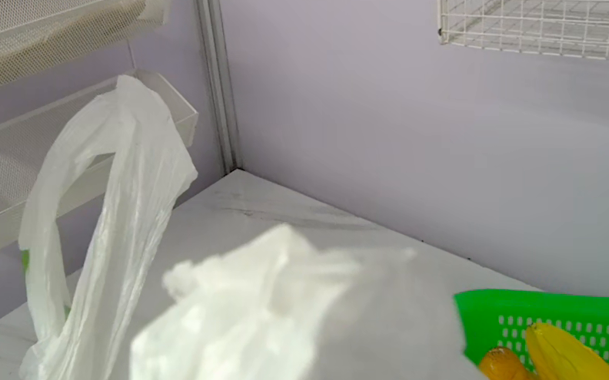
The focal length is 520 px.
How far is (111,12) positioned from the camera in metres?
0.556

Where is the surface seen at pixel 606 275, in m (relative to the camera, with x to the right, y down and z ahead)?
(0.308, 0.082, 0.614)

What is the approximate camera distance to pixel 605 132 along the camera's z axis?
21.72 inches

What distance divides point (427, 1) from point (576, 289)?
34.3 centimetres

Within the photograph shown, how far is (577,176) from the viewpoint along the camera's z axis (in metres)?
0.587

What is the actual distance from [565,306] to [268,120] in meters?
0.507

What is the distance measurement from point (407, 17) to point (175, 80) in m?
0.395

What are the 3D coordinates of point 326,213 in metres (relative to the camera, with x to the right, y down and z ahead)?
(0.025, 0.031, 0.801)

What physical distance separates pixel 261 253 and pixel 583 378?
40.4cm

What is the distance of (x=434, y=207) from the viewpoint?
0.718 metres

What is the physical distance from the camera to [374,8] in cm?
64.6

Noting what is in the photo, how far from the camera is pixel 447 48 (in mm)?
613

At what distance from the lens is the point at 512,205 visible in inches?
25.50

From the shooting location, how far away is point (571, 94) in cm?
55.6

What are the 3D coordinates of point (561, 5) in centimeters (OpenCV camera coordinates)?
(22.6, -15.8, 50.4)

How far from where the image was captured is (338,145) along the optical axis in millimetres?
784

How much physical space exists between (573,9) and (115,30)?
47.1cm
